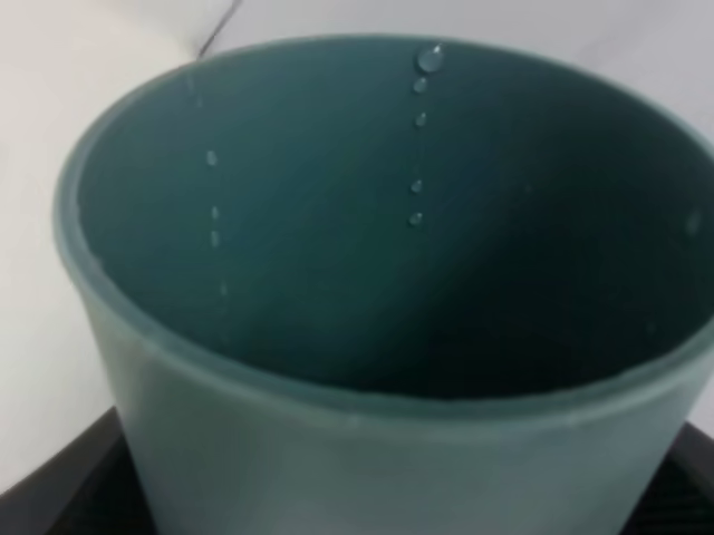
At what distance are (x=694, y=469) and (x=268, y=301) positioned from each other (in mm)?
77

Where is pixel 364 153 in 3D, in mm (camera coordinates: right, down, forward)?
(1, -21, 122)

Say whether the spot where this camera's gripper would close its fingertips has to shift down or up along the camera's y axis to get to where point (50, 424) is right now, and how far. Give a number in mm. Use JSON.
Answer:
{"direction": "down", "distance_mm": 49}

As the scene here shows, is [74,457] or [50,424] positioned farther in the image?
[50,424]

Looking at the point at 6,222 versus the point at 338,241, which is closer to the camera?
the point at 338,241

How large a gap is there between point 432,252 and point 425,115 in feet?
0.091

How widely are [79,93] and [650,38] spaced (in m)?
0.395

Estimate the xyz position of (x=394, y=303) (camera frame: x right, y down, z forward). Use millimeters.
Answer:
(7, 7, 141)

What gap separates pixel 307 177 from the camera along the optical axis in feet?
0.397

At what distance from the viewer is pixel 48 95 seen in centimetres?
49.0

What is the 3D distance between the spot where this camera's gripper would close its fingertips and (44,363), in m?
0.297

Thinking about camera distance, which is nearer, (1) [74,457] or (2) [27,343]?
(1) [74,457]

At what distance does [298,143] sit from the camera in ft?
0.381

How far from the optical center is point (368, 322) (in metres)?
0.145

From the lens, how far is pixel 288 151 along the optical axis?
0.380 feet

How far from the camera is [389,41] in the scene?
11.0cm

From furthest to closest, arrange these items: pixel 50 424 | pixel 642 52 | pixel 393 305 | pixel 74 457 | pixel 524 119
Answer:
1. pixel 642 52
2. pixel 50 424
3. pixel 393 305
4. pixel 524 119
5. pixel 74 457

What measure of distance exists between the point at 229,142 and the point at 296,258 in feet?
0.099

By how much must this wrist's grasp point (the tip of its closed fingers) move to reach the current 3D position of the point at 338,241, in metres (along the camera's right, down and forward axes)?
(-0.007, -0.035, 0.011)

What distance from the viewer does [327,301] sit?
0.139 metres

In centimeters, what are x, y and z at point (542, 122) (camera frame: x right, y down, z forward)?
(2.9, -2.3, 10.8)

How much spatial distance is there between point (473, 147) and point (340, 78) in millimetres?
26

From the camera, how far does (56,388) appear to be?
14.15 inches

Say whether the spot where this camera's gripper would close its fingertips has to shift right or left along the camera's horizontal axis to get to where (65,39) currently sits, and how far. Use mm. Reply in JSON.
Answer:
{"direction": "left", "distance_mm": 229}

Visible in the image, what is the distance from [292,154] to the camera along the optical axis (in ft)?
0.383

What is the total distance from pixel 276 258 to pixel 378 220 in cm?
2.1

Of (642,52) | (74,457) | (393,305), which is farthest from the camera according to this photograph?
(642,52)
